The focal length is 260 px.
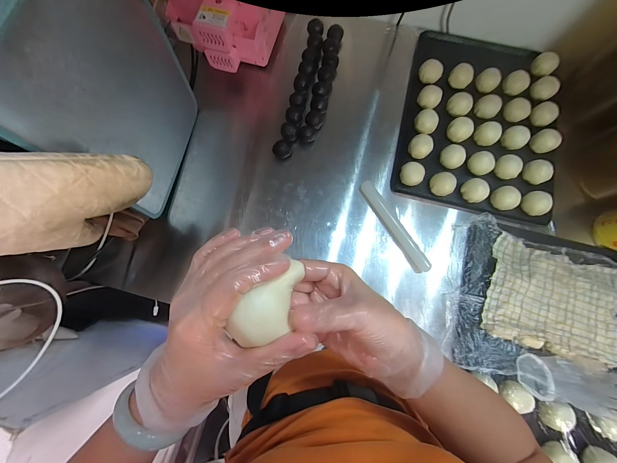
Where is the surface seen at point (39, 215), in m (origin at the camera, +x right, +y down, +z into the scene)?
(-0.286, -0.017, 0.279)

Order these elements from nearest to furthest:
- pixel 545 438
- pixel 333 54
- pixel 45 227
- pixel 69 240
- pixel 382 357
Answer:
pixel 382 357 < pixel 45 227 < pixel 69 240 < pixel 545 438 < pixel 333 54

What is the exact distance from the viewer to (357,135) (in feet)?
2.047

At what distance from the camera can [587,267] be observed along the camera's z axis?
56.6 cm

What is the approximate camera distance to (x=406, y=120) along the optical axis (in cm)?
62.9

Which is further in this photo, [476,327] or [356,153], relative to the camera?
[356,153]

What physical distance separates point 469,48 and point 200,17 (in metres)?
0.648

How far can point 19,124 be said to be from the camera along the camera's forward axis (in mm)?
266

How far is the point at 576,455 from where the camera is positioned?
1.502 ft

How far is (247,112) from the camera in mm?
703

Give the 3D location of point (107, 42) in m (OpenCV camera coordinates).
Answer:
(-0.263, -0.248, 0.343)

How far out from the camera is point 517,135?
1.959ft

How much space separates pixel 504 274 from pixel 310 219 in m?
0.404

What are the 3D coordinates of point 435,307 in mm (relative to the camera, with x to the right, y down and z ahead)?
(259, 155, 534)

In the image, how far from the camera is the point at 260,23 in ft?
1.771

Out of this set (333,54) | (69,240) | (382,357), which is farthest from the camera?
(333,54)

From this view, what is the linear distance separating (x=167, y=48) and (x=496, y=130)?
68.8cm

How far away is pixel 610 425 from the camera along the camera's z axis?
462 millimetres

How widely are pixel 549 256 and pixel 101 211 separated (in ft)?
2.621

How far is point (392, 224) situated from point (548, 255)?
0.325 metres

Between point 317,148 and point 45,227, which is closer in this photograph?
point 45,227

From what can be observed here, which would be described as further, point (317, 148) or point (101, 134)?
point (317, 148)

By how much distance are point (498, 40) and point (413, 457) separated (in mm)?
972
